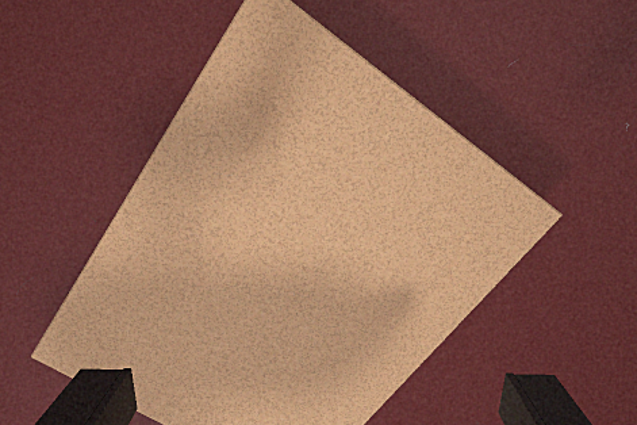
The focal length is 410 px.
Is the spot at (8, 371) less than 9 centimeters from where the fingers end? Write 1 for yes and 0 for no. 0
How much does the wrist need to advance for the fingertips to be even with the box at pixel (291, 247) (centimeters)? 7.0 centimeters in the pointing direction.
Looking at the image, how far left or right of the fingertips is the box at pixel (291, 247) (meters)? 0.013 meters left to line up with the box at pixel (291, 247).
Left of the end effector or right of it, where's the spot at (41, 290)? Going by the photo, left.
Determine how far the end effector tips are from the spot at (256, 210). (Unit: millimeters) 79 millimeters, roughly.
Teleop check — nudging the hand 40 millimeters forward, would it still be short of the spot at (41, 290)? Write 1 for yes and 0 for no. 1
